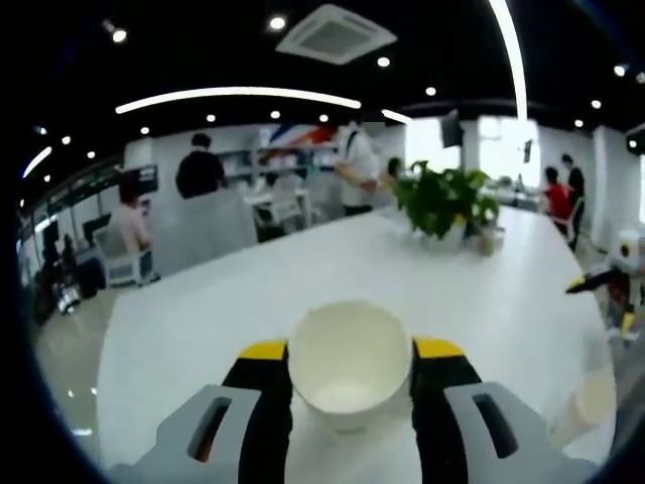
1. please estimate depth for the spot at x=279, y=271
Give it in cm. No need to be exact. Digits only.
62
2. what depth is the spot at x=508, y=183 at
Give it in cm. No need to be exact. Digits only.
306
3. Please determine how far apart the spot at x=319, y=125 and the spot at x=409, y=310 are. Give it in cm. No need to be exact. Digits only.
624
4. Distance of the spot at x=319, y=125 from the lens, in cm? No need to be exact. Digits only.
542
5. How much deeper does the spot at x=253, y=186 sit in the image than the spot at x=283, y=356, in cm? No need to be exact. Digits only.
443
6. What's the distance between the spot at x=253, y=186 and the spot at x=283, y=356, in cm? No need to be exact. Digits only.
510
